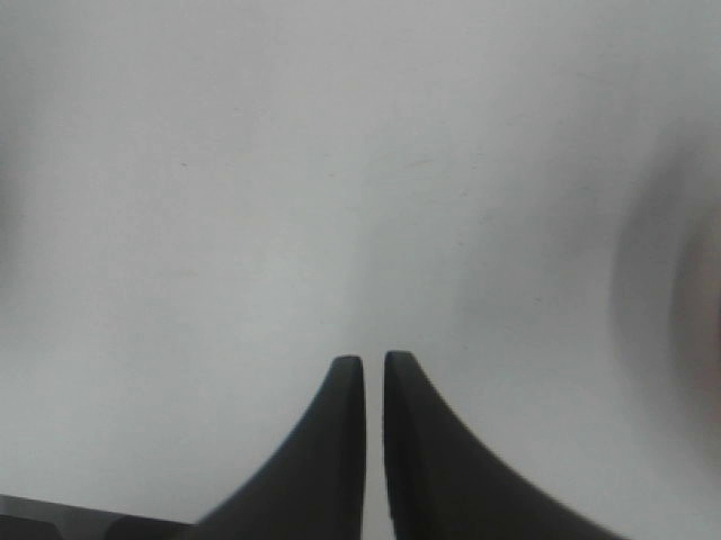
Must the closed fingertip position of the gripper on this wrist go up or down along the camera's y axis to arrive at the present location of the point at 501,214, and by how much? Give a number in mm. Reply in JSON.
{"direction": "up", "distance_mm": 46}

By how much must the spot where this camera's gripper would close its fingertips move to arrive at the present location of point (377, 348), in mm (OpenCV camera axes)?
(7, 11, 121)

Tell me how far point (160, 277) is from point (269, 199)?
58 mm

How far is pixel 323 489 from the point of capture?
0.07 metres

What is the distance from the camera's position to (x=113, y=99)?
0.24 meters

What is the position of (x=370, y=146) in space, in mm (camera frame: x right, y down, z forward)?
(4, -44, 238)

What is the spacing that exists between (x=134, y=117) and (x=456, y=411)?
186 millimetres

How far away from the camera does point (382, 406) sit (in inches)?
3.70

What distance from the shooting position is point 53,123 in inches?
9.63

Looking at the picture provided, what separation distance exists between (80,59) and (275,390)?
16.5 centimetres

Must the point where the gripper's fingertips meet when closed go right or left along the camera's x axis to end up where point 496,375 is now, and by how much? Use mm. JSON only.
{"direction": "right", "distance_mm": 57}

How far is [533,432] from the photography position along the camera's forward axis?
0.24 m

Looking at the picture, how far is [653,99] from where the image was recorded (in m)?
0.23

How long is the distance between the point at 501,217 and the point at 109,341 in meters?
0.18

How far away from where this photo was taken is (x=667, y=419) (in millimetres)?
237

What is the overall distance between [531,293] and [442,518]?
7.26 inches

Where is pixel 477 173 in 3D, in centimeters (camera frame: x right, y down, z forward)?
(4.9, -3.2, 23.7)

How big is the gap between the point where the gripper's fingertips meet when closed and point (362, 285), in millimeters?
121

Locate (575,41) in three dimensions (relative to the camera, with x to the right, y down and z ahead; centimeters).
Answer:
(8.8, -8.6, 23.3)

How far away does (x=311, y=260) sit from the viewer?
0.24m

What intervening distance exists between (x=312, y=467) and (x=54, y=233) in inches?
8.45

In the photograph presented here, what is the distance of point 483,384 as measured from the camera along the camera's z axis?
0.787 ft
